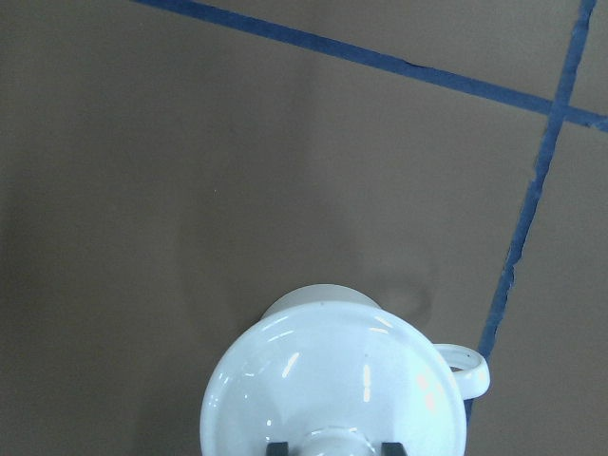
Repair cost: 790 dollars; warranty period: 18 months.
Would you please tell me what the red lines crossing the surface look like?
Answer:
The lines are blue, not red.
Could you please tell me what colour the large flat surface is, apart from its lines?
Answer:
Greyish brown
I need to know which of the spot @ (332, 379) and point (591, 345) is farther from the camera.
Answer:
That's point (591, 345).
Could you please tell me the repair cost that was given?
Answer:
790 dollars
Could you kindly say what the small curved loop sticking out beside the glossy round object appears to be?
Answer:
It appears to be a white handle.
